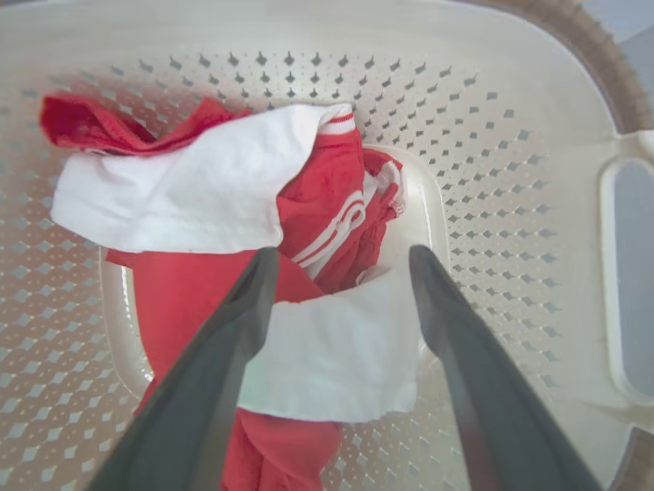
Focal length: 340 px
Of the two, point (540,91) and point (533,281), which is closest to the camera? Answer: Of point (540,91) and point (533,281), the lower depth value goes to point (540,91).
Is point (608,239) at a shallower depth than point (21,333)? Answer: Yes
What's the distance from my viewpoint to point (377,108)? Answer: The camera's distance to point (377,108) comes out to 18.8 cm.
How far is point (648,411) from me, looking through this camera? Answer: The z-distance from the camera to point (648,411) is 12.5 cm.
